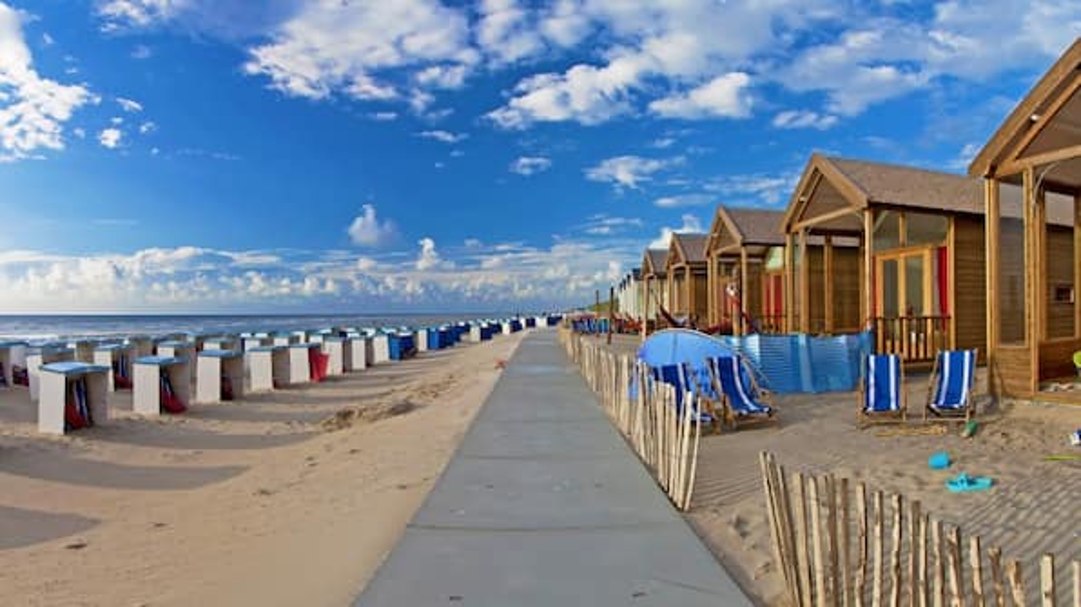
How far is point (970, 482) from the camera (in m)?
5.166
